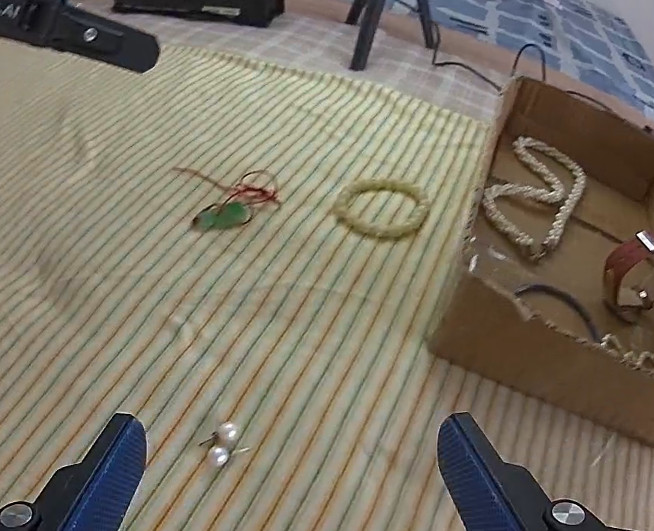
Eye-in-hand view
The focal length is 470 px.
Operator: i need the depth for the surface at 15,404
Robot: 185 mm
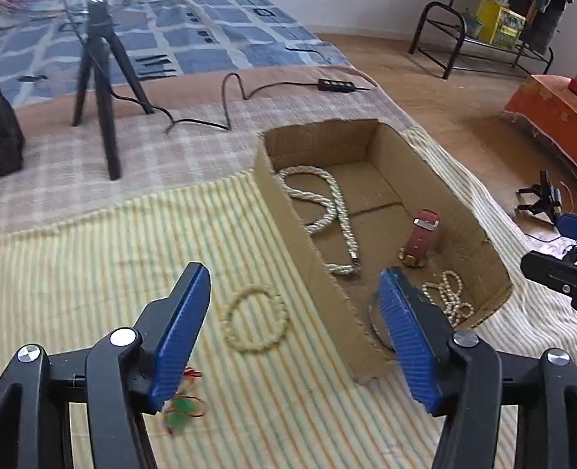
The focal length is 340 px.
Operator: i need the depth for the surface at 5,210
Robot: 282 mm
